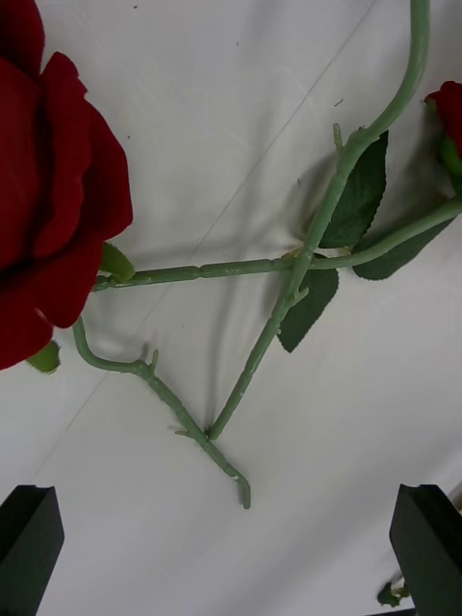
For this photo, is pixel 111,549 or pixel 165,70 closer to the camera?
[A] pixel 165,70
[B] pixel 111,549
[A] pixel 165,70
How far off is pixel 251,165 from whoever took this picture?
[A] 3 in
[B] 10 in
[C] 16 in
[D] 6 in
[D] 6 in
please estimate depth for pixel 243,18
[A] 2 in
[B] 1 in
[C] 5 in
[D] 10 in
[C] 5 in
